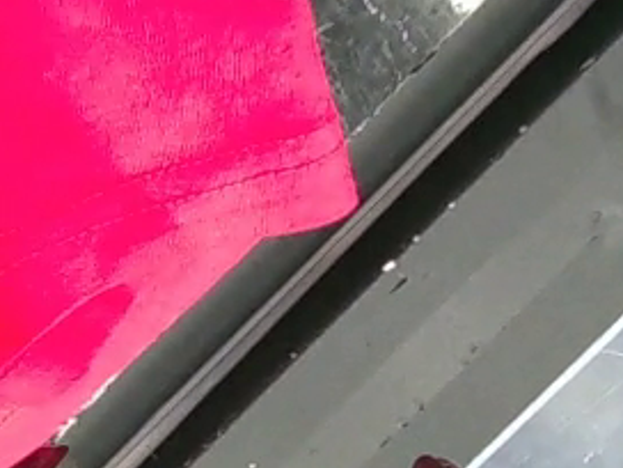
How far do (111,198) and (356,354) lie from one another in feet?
0.348

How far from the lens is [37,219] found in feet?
0.530

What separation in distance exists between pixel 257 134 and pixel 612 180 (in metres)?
0.142

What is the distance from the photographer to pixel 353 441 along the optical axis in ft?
0.898

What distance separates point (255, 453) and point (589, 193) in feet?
0.411

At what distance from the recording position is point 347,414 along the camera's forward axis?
0.870ft

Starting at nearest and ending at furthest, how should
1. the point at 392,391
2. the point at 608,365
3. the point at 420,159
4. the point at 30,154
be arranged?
the point at 30,154, the point at 420,159, the point at 392,391, the point at 608,365

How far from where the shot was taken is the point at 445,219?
24.2cm

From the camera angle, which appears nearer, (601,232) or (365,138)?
(365,138)

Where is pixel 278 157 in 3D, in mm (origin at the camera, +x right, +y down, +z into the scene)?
(-7, -15, 180)

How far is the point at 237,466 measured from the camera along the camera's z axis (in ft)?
0.816

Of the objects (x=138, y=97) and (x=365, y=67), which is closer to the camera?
(x=138, y=97)

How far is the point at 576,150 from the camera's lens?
25.8cm

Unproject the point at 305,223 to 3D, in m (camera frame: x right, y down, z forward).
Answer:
(-0.001, -0.002, 0.189)

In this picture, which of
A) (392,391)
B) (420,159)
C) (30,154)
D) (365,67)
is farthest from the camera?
(392,391)

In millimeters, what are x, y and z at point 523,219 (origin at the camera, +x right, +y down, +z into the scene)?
(60, -4, 262)

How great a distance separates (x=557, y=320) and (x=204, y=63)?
0.592ft

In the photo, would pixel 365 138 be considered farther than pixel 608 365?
No

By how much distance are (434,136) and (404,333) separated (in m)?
0.060

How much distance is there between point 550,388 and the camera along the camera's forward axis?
1.079 feet

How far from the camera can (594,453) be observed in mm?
394

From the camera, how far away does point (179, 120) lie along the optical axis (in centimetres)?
16.8

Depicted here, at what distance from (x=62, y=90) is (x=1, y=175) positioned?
0.018 metres
